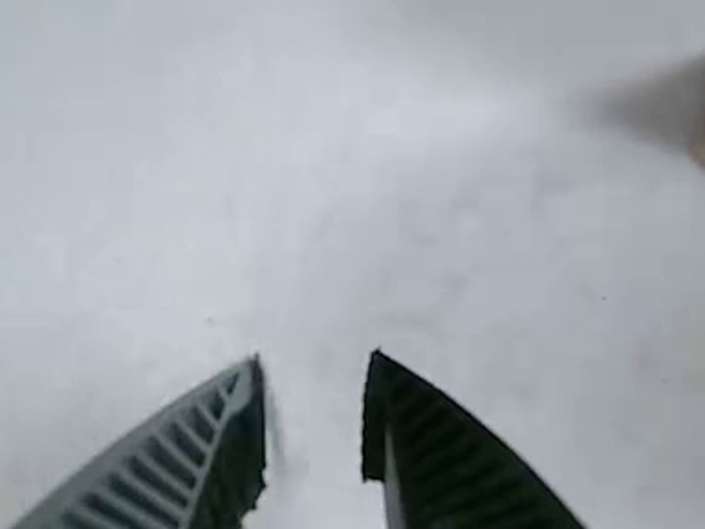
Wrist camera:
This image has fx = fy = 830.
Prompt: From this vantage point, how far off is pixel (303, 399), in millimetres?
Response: It's about 197 mm away.

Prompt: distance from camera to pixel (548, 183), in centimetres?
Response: Maybe 21.9 cm.

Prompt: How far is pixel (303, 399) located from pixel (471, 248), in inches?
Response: Roughly 2.2 in in a straight line.

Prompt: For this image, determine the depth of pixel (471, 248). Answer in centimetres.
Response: It's about 21.2 cm away.

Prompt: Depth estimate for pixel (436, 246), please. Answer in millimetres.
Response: Maybe 214 mm.

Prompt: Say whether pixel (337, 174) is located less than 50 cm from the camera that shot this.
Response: yes

